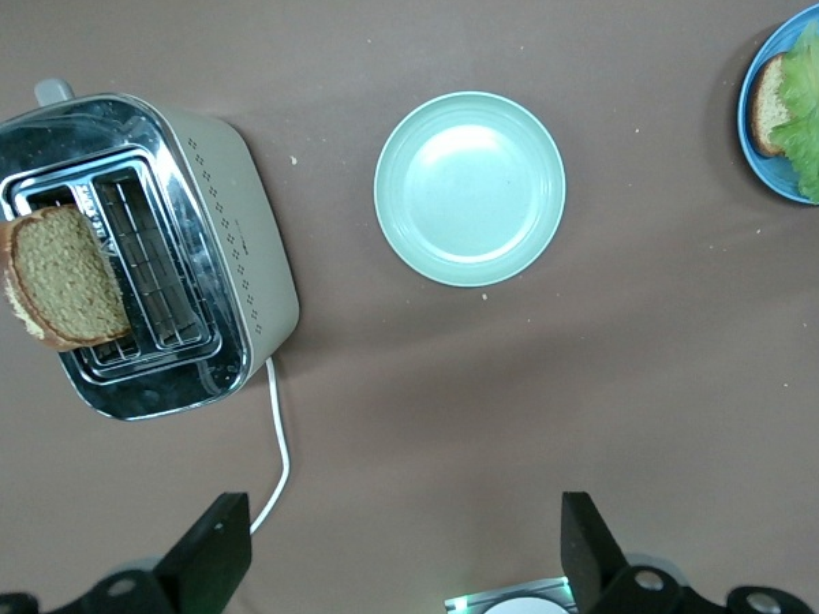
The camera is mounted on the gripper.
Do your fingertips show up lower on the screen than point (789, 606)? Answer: No.
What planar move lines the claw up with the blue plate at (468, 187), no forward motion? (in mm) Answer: 39 mm right / 150 mm up.
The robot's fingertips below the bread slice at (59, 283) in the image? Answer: Yes.
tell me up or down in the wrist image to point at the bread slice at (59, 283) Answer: Up.
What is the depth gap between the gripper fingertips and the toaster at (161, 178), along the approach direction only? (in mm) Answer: Roughly 238 mm.
